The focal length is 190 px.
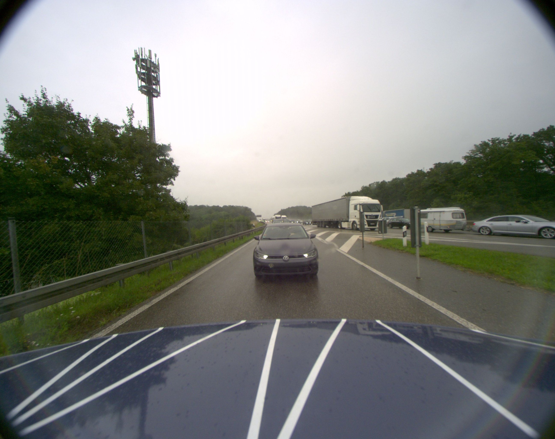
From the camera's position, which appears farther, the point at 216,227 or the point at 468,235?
the point at 216,227

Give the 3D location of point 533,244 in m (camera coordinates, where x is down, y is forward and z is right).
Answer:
(1.06, 9.28, 12.12)

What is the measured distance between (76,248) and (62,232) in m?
0.60

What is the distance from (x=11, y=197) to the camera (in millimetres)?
5928

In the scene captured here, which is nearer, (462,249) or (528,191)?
(462,249)

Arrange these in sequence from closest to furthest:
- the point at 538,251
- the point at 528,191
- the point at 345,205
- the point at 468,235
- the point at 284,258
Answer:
the point at 284,258 → the point at 538,251 → the point at 468,235 → the point at 345,205 → the point at 528,191

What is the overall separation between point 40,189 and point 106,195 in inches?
59.1

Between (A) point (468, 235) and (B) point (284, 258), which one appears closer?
(B) point (284, 258)

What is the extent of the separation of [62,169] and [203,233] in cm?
2098

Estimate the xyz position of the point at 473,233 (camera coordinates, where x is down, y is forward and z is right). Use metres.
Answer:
(0.85, 14.09, 14.06)

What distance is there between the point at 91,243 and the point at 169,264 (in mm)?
2988

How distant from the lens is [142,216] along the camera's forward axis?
7.73 metres

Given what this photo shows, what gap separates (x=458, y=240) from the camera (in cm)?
1123

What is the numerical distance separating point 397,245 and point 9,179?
47.2 feet

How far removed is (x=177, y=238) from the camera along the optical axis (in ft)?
31.3

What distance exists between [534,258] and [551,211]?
82.2 m

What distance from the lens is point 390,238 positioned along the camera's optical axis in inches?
497

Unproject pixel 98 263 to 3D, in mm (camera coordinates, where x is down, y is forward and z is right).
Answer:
(1356, 6391, -5914)

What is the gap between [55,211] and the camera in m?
5.80

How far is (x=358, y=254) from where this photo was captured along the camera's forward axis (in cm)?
851

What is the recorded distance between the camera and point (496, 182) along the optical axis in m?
64.7

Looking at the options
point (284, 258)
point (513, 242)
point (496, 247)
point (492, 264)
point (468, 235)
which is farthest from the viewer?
point (468, 235)

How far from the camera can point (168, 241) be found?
9.03m
